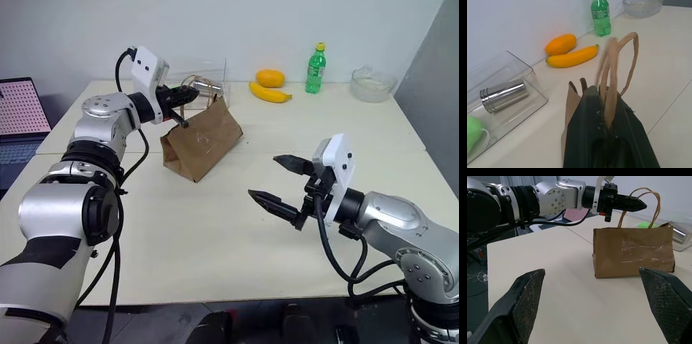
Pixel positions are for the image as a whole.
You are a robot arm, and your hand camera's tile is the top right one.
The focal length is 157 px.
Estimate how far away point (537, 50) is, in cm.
49.5
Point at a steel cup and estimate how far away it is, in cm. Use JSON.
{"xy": [502, 96], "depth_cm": 35.2}
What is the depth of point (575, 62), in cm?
45.0
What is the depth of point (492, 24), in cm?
39.5
